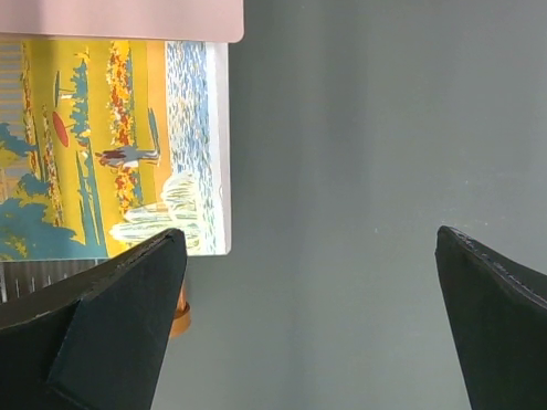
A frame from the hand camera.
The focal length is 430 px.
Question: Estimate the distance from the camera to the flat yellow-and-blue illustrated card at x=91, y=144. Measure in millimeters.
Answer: 235

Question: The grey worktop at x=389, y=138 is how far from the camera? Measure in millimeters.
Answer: 281

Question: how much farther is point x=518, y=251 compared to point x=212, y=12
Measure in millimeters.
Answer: 75

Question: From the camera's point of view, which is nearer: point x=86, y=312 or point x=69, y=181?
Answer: point x=86, y=312

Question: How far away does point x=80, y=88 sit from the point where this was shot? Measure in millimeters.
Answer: 230

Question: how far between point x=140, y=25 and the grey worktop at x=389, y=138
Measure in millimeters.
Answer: 164

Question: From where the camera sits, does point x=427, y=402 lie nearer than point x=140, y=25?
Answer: no

